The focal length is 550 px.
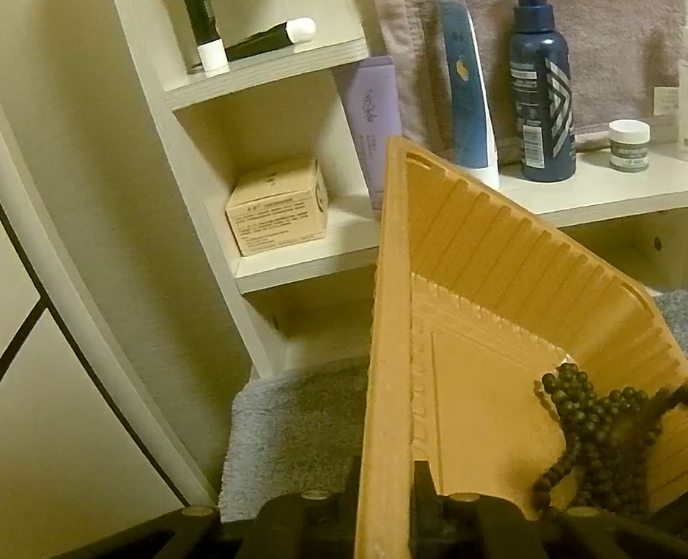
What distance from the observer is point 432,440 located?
21.5cm

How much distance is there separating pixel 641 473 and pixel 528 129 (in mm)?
235

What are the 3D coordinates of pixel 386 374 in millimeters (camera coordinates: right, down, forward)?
(10, 23, 130)

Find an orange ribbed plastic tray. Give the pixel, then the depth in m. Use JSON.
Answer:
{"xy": [467, 285], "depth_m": 0.326}

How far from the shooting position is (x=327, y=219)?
0.387 m

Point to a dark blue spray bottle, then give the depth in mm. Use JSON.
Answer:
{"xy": [544, 87], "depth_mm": 330}

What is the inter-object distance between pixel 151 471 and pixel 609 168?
0.503 m

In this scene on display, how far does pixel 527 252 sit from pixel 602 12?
0.197 meters

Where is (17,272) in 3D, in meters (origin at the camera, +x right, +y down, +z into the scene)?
(-0.256, -0.013, 0.374)

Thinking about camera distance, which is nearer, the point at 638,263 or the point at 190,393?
the point at 638,263

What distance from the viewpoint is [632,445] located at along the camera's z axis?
25.5 centimetres

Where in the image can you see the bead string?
[598, 453]

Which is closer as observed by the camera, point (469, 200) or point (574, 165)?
point (469, 200)

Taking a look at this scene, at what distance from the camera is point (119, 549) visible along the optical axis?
2.92 inches

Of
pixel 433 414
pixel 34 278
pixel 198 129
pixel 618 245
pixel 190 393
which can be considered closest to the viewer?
pixel 433 414

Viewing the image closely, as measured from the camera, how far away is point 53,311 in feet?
1.352

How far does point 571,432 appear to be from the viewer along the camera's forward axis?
26.9 centimetres

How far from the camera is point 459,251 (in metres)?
0.318

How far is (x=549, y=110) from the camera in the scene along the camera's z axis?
33.8 centimetres

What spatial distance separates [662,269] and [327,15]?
326 mm
